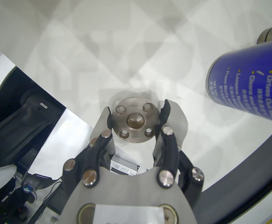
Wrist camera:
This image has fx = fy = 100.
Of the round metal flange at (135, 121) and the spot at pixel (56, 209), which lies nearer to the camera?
round metal flange at (135, 121)
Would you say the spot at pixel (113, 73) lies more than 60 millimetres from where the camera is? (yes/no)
yes
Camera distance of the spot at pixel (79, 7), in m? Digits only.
0.109
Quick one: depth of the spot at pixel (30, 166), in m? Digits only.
0.445
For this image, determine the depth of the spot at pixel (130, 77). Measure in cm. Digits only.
12.5
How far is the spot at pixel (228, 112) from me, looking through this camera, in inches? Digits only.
5.0
